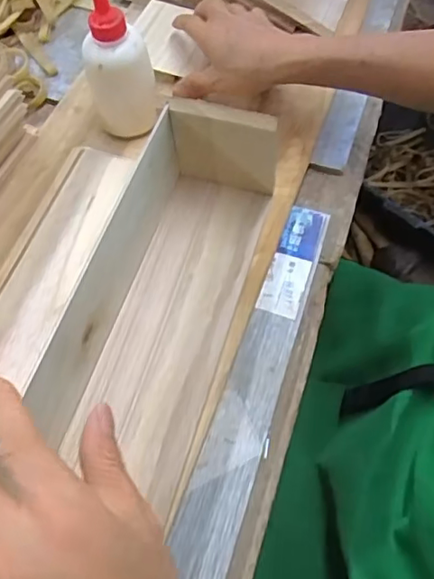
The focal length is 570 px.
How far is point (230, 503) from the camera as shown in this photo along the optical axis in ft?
1.318

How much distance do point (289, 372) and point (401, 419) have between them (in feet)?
0.410

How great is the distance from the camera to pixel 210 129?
42.5cm

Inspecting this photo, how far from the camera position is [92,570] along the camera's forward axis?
23.6 centimetres

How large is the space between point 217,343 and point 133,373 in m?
0.065

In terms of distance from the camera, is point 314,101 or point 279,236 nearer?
point 279,236

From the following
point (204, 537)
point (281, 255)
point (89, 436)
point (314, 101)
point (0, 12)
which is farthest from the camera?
point (0, 12)

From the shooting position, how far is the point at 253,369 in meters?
0.436

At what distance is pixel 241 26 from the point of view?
19.41 inches

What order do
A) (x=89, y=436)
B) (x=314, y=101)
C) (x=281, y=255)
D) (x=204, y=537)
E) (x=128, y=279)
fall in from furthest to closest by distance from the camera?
(x=314, y=101) > (x=281, y=255) > (x=128, y=279) > (x=204, y=537) > (x=89, y=436)

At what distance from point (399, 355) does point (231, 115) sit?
27.3 centimetres

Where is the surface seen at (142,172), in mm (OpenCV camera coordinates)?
(-56, -87, 417)

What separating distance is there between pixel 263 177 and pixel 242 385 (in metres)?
0.164

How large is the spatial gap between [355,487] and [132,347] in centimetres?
21.3

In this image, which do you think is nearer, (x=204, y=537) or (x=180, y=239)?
(x=204, y=537)

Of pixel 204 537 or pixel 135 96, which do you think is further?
pixel 135 96

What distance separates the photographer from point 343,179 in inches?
20.58

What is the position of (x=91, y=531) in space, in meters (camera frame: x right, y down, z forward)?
(-0.049, 0.093, 0.240)

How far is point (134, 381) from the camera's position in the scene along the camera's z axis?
425 mm

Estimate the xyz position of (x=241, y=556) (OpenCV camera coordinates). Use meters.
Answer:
(0.016, 0.169, 0.396)

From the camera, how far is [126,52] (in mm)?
461

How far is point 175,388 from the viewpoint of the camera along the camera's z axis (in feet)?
1.381

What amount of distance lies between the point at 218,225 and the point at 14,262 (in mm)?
169
